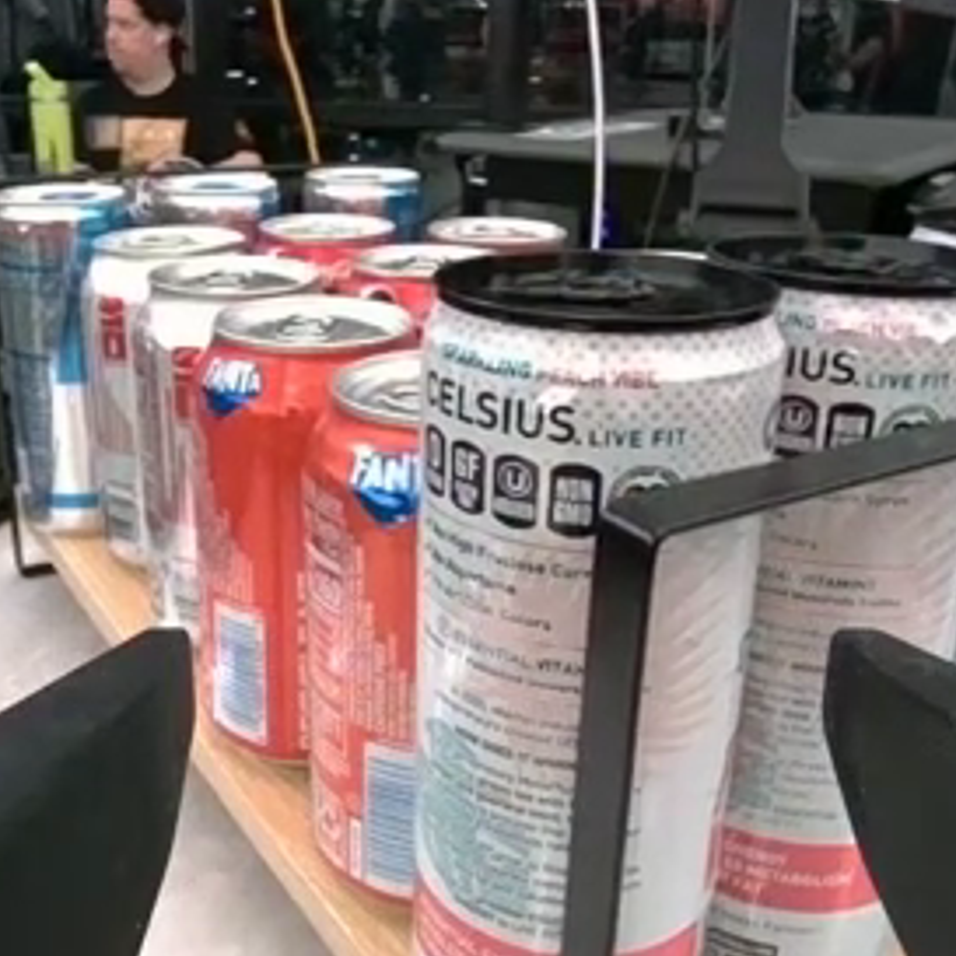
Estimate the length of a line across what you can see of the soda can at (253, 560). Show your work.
Real size: about 12.5 cm
Edges: (213, 722), (320, 294)
Size in the image = sqrt((320 - 213)^2 + (722 - 294)^2) = 441 px
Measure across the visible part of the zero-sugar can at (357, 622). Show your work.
Real size: about 12.2 cm
Edges: (355, 880), (361, 362)
Size in the image = sqrt((361 - 355)^2 + (880 - 362)^2) = 518 px
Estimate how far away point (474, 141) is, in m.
1.130
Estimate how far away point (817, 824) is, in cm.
21.6
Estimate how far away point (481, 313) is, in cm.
16.4
